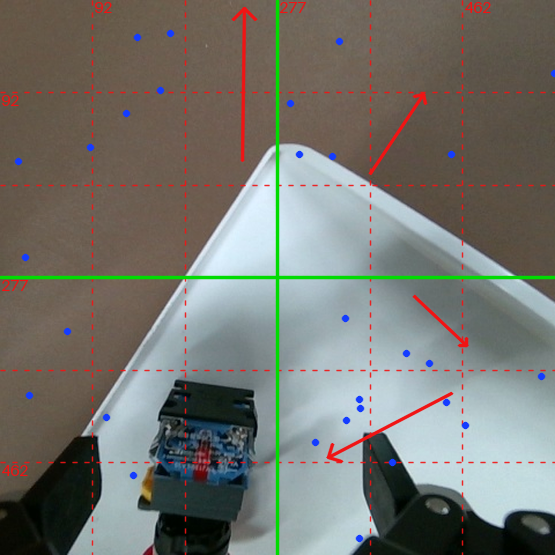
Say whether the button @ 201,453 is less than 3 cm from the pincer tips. yes
